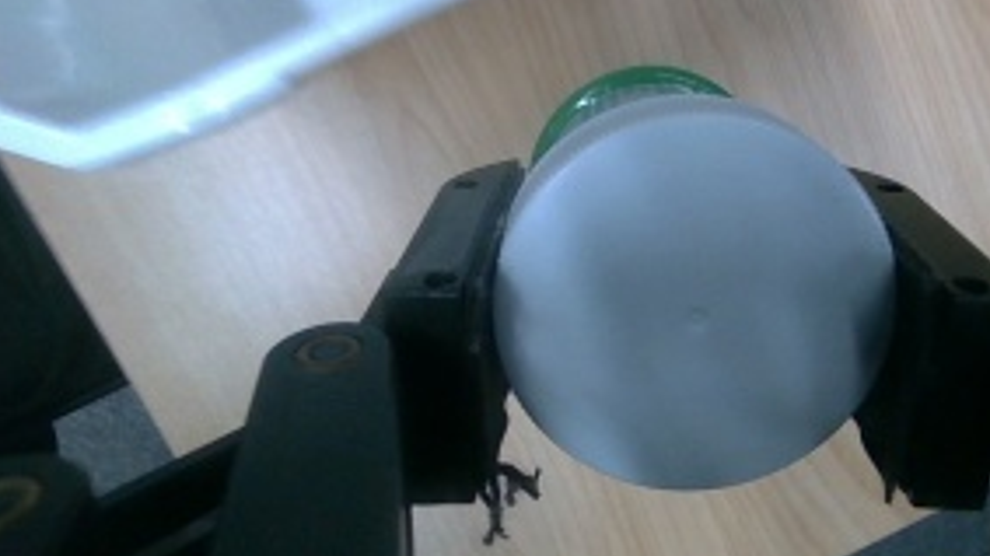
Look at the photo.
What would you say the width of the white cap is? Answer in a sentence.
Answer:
The span of the white cap from edge to edge is 0.042 m.
